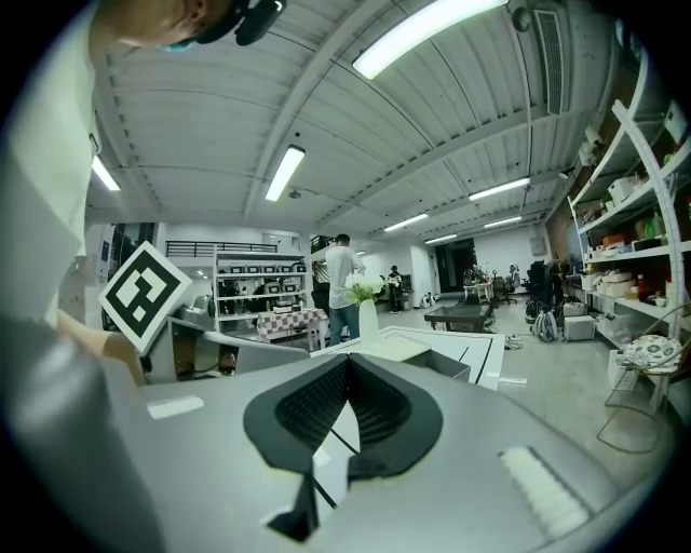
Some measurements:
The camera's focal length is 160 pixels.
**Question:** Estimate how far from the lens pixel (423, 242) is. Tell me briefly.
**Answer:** Somewhere near 5.03 m.

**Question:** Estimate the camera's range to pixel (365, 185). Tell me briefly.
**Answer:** 2.74 m from the camera.

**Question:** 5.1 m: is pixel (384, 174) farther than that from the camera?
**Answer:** no

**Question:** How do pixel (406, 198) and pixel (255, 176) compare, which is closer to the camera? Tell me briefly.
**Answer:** Pixel (255, 176) is closer.

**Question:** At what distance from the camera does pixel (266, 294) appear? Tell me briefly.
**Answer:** The depth is 3.03 m.

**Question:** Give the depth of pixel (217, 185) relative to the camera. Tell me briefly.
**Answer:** Roughly 2.04 m.

